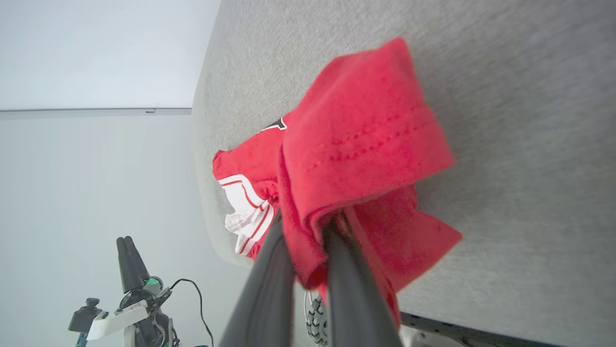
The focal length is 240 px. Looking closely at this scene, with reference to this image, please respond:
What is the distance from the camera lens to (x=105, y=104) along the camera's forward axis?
0.93 m

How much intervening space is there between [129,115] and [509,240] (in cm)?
128.0

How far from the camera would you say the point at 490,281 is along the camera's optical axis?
0.13 m

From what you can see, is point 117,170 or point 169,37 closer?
point 169,37

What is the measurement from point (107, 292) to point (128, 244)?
2.243 feet

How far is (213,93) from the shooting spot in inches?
19.02

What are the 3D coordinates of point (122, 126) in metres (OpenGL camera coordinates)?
(-0.788, 0.185, -0.987)

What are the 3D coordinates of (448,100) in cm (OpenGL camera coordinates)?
(7.9, 3.8, -12.9)

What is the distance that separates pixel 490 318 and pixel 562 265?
53 mm

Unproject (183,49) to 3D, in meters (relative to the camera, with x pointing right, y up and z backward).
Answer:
(-0.392, 0.383, -0.739)

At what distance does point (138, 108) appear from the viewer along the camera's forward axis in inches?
40.15

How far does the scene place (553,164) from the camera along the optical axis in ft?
0.33

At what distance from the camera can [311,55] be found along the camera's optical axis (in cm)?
20.9

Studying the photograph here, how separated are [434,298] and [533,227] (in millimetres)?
81

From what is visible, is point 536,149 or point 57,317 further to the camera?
point 57,317

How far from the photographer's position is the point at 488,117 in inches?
4.57

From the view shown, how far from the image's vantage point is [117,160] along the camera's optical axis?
0.95m

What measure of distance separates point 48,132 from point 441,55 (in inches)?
50.64

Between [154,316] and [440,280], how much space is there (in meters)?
0.43

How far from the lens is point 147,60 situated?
75.6 cm

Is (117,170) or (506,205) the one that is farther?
(117,170)

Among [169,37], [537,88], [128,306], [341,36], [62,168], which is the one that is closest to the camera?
[537,88]

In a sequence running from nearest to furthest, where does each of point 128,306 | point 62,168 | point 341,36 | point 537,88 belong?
point 537,88, point 341,36, point 128,306, point 62,168
